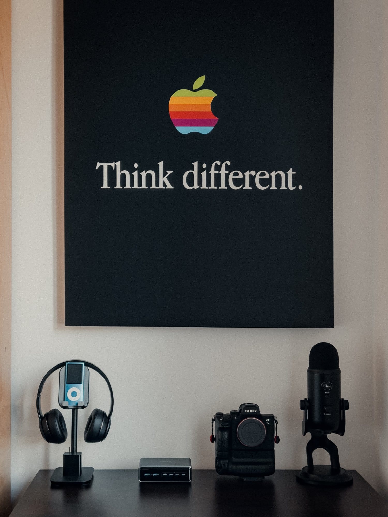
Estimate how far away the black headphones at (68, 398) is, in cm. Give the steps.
Edges: (64, 361), (64, 441)
True span ≈ 23.9 cm
Span in the image = 441 - 361 = 80 px
Focal length ≈ 480 px
Depth = focal length * true span / span in the image = 480 * 23.9 / 80 = 143.4 cm
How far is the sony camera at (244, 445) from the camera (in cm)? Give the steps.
Edges: (245, 403), (245, 479)
True span ≈ 22.8 cm
Span in the image = 479 - 403 = 76 px
Depth = focal length * true span / span in the image = 480 * 22.8 / 76 = 144.0 cm
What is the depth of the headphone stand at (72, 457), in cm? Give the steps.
Edges: (76, 409), (52, 485)
True span ≈ 24.0 cm
Span in the image = sqrt((76 - 52)^2 + (485 - 409)^2) = 80 px
Depth = focal length * true span / span in the image = 480 * 24.0 / 80 = 144.0 cm
